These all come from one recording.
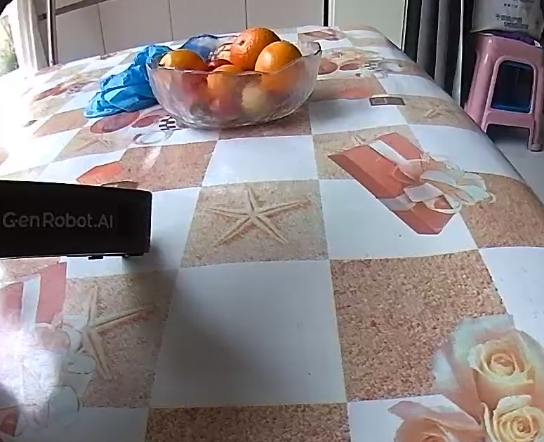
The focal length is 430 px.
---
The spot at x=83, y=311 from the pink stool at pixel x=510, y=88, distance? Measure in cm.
Going straight from the spot at x=83, y=311 to the pink stool at pixel x=510, y=88 covers 178.6 centimeters.
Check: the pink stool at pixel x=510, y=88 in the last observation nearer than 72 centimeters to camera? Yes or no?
no
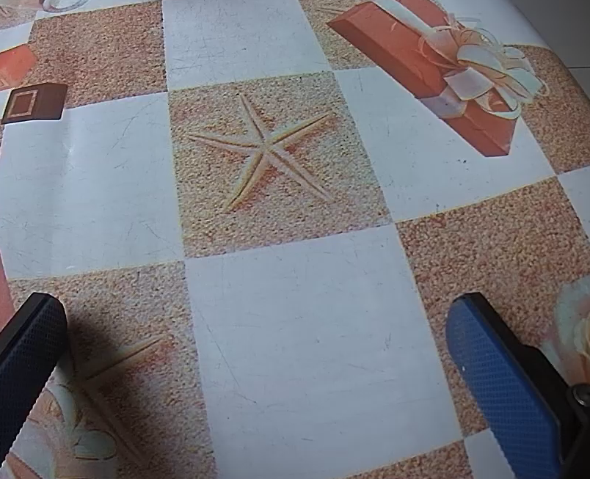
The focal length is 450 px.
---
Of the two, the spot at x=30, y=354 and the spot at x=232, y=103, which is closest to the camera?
In the comparison between the spot at x=30, y=354 and the spot at x=232, y=103, the closer to the camera is the spot at x=30, y=354.
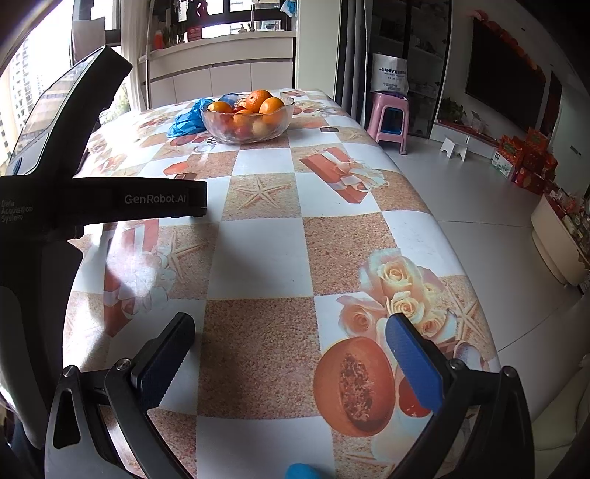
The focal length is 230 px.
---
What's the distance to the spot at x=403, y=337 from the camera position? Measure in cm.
From where the picture was taken, the spot at x=403, y=337 is about 8.9 centimeters away.
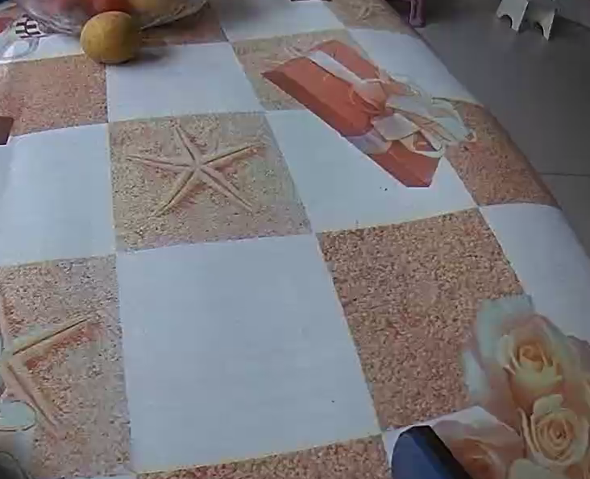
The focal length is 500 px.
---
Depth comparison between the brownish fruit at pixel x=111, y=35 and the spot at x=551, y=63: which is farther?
Of the brownish fruit at pixel x=111, y=35 and the spot at x=551, y=63, the more distant from the viewpoint is the spot at x=551, y=63.
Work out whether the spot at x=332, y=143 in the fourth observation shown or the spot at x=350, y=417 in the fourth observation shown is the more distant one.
Of the spot at x=332, y=143 in the fourth observation shown and the spot at x=350, y=417 in the fourth observation shown, the more remote from the camera is the spot at x=332, y=143 in the fourth observation shown.
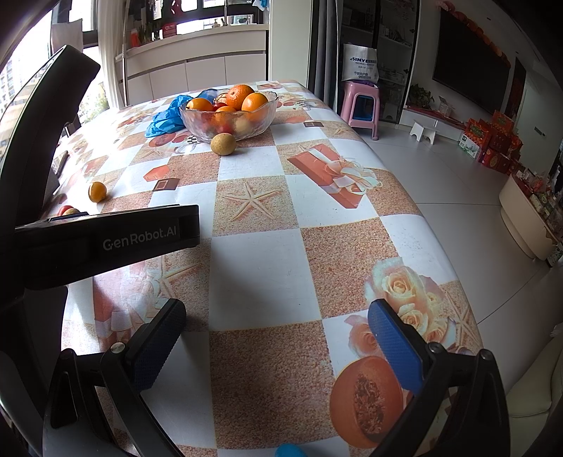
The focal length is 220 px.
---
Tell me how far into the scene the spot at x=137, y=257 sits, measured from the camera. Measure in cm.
Looking through the camera, the spot at x=137, y=257 is about 6.8 centimeters away.
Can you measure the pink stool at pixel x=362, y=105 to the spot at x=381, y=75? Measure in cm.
The 3D distance between the pink stool at pixel x=362, y=105 and the spot at x=381, y=75 comes to 60.9 centimeters.
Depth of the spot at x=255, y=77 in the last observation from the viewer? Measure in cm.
The camera's distance to the spot at x=255, y=77 in the last observation comes out to 122.8 centimeters.
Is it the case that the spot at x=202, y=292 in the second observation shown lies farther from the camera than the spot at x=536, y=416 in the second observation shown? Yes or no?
yes
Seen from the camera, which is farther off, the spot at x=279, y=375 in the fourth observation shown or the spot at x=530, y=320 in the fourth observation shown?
Between the spot at x=279, y=375 in the fourth observation shown and the spot at x=530, y=320 in the fourth observation shown, the one lying at greater depth is the spot at x=530, y=320 in the fourth observation shown.
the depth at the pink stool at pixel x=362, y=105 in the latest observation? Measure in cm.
Relative to the camera, the pink stool at pixel x=362, y=105 in the latest observation sits at a depth of 135.0 centimeters.
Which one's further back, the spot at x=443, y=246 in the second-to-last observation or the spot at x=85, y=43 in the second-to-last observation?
Comparing how far the spot at x=443, y=246 in the second-to-last observation and the spot at x=85, y=43 in the second-to-last observation are from the camera, the farther is the spot at x=85, y=43 in the second-to-last observation.
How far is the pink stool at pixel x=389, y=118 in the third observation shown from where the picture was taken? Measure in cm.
By my estimate, the pink stool at pixel x=389, y=118 in the third observation shown is 136.1 centimeters from the camera.
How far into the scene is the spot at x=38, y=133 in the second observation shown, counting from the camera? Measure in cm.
The depth of the spot at x=38, y=133 in the second observation shown is 13.9 centimeters.
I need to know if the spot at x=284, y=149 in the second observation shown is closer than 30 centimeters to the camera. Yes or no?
yes
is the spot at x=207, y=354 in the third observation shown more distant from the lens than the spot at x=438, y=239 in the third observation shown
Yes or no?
no
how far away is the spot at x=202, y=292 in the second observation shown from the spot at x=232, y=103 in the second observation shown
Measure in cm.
The estimated distance from the spot at x=202, y=292 in the second observation shown to the spot at x=232, y=103 in the second observation shown is 6.9 centimeters.
